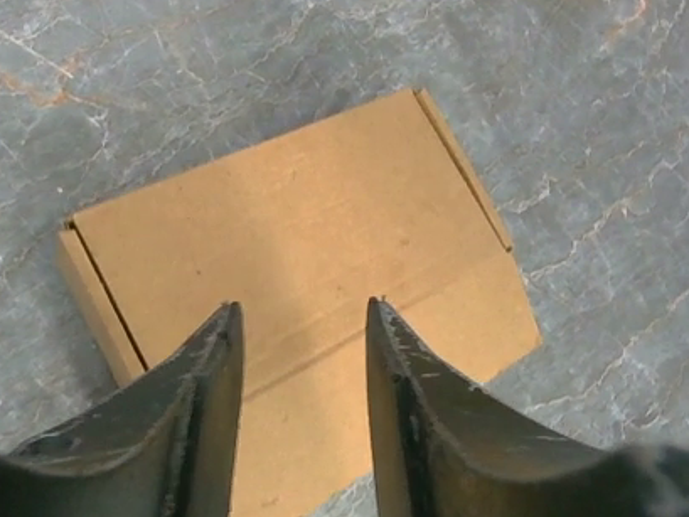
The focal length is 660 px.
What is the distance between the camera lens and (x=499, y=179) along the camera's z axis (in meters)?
0.399

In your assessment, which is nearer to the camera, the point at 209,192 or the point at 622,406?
the point at 209,192

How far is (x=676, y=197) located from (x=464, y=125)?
0.576 feet

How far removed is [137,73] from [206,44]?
0.042 meters

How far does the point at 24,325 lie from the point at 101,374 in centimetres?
3.7

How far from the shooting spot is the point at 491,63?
0.423m

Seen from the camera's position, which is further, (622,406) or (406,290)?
(622,406)

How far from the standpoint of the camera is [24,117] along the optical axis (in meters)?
0.288

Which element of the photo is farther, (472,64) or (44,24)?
(472,64)

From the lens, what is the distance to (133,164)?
304 mm

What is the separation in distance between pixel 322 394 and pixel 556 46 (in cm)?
31.8

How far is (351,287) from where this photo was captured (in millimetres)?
276

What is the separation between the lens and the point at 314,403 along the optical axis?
25.7 centimetres

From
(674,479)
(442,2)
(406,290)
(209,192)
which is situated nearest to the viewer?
(674,479)

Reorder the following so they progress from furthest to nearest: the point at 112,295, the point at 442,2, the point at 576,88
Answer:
1. the point at 576,88
2. the point at 442,2
3. the point at 112,295

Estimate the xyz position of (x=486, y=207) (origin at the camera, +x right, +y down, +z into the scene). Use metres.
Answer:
(0.067, -0.024, 0.318)

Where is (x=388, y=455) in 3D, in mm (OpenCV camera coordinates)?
(7, 31, 106)

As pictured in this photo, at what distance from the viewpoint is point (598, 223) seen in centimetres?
42.5

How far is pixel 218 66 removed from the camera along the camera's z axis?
33.7 cm

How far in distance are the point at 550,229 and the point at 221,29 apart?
225 mm

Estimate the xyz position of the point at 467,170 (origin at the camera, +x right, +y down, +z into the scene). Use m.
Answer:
(0.059, -0.042, 0.318)

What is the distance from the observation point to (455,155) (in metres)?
0.318

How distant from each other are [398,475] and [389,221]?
8.04 inches
